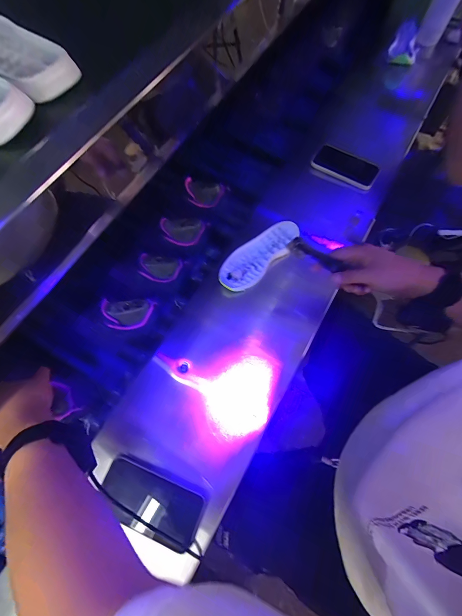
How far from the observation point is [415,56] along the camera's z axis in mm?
772

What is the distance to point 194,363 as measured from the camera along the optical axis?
102.9 centimetres

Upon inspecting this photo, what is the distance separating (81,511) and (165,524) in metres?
0.218

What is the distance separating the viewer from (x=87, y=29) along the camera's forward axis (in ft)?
2.237

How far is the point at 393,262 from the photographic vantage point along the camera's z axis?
1.437 feet

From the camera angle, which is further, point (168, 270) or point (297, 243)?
point (168, 270)

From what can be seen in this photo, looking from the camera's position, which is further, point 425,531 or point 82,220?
point 82,220

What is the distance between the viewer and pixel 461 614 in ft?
0.493

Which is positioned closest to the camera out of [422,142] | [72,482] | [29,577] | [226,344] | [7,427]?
[29,577]

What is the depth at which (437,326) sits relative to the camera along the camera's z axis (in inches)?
17.61

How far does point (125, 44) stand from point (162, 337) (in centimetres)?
73.6

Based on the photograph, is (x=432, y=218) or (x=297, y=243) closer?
(x=297, y=243)

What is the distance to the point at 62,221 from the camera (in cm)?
88.4

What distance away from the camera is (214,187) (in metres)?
0.631

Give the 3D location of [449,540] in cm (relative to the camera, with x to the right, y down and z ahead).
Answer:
(16.1, 17.1, 21.0)

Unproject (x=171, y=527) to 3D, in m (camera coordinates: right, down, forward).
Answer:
(-0.092, 0.339, 0.441)

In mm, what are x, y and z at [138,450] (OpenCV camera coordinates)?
(-199, 307, 613)

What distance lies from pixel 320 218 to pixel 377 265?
428 millimetres

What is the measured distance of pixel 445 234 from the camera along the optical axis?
1.514ft

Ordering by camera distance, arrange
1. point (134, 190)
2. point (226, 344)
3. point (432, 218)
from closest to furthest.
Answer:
point (432, 218) < point (134, 190) < point (226, 344)

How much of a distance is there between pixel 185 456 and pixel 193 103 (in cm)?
102.4

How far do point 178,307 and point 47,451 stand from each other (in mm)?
355

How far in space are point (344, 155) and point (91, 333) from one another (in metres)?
0.720
